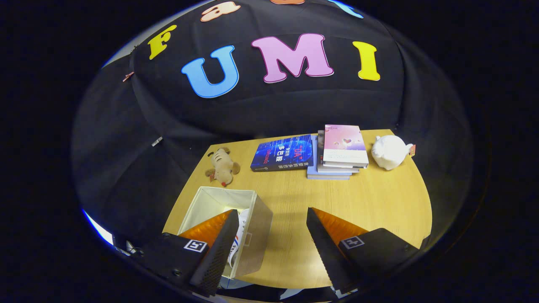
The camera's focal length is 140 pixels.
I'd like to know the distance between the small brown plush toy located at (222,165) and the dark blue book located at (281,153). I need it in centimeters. 28
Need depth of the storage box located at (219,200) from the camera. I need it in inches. 17
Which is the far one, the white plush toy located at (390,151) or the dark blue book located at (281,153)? dark blue book
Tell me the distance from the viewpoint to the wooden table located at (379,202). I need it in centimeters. 35
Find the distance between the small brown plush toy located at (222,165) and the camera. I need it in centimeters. 62
